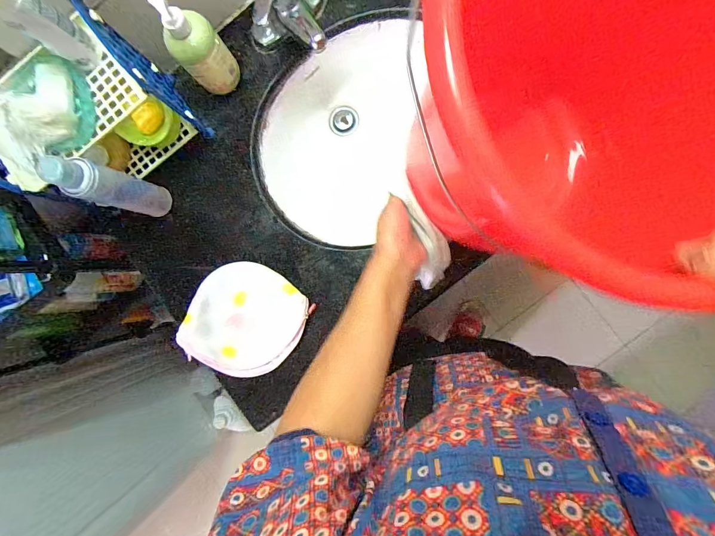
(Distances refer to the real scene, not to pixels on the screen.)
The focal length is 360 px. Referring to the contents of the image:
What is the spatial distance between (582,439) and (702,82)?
0.37m

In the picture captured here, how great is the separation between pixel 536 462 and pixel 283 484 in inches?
7.04

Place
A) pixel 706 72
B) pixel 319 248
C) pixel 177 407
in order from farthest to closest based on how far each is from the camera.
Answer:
1. pixel 177 407
2. pixel 319 248
3. pixel 706 72

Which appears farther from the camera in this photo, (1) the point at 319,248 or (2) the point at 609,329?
(2) the point at 609,329

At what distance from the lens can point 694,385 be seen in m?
1.36

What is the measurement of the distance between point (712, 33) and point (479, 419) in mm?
406

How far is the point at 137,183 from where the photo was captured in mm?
553

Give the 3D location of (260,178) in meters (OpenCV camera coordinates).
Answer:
(-0.169, -0.155, 0.626)

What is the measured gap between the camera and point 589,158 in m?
0.47

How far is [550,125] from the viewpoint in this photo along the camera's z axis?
0.47m

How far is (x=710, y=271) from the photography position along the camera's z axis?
19.6 cm

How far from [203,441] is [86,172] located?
3.388 ft

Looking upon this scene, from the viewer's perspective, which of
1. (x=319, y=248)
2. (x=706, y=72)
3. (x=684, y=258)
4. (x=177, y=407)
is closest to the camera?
(x=684, y=258)

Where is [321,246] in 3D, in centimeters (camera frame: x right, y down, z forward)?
(-6.1, -3.6, 61.0)

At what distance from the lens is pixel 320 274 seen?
0.60m

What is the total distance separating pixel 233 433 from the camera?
117.2cm

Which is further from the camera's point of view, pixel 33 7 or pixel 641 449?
pixel 33 7

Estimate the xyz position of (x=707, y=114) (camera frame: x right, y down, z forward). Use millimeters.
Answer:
(350, -154, 362)

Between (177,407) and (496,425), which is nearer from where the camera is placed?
(496,425)

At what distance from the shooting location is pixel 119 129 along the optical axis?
55.4 centimetres

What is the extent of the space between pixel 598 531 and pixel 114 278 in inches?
32.71

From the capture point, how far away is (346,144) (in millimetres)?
781

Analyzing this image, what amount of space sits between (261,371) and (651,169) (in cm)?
60.2
